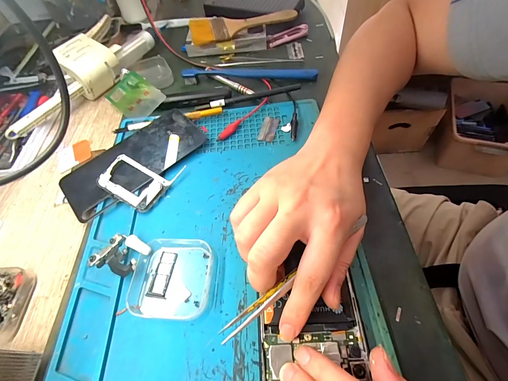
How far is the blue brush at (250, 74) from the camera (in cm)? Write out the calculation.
Edge pixels: (181, 74), (318, 75)
Actual size parallel to the image plane ≈ 18.9 cm
Size in the image = √((318 − 181)² + (75 − 74)²) = 137 px
Focal length ≈ 260 px
Depth = focal length × actual size / size in the image = 260 × 18.9 / 137 = 35.9 cm
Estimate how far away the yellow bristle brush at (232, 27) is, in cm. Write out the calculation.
Edge pixels: (189, 26), (297, 16)
Actual size parallel to the image plane ≈ 16.4 cm
Size in the image = √((297 − 189)² + (26 − 16)²) = 108 px
Depth = focal length × actual size / size in the image = 260 × 16.4 / 108 = 39.5 cm
